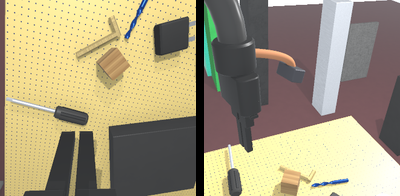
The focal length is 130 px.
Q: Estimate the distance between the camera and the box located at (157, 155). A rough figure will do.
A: I'd estimate 266 millimetres.
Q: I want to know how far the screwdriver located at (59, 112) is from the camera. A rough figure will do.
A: Looks like 215 millimetres.
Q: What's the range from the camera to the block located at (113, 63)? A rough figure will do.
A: Somewhere near 189 millimetres.
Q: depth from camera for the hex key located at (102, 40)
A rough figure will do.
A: I'd estimate 199 millimetres.
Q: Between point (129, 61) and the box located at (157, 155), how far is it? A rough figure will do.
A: Roughly 192 millimetres in a straight line.
